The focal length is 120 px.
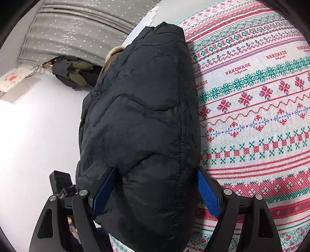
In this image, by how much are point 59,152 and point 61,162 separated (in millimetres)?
145

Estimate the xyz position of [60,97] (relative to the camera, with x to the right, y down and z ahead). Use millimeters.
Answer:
(-1606, -648, 1492)

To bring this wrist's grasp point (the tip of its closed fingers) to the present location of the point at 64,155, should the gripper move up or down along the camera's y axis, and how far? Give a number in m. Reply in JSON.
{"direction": "down", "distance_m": 0.234}

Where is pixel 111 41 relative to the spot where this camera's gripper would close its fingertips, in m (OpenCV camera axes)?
(-0.821, -1.821, 1.502)

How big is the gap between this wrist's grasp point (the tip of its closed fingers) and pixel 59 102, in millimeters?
2140

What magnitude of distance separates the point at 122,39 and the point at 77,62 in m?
0.950

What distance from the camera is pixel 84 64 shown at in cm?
155.8

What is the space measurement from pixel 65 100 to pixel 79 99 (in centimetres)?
26.5

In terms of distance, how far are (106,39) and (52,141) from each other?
6.572 feet

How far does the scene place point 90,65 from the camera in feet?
5.481

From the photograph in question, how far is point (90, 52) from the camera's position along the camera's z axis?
1.623 m

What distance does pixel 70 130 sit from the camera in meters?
1.436

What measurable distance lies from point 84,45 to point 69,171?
2.203 m

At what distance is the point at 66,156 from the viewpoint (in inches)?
50.12

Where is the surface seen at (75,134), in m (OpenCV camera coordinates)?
(-1.159, -0.013, 1.459)

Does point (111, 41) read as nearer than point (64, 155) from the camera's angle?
No

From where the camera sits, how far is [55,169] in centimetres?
110.1

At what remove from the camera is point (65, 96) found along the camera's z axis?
1.558m

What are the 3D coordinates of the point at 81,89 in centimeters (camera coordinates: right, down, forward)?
(-139.3, -86.4, 182.5)

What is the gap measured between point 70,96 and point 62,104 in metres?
0.223

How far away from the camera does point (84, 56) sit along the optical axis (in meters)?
1.628

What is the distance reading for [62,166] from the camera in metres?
1.187
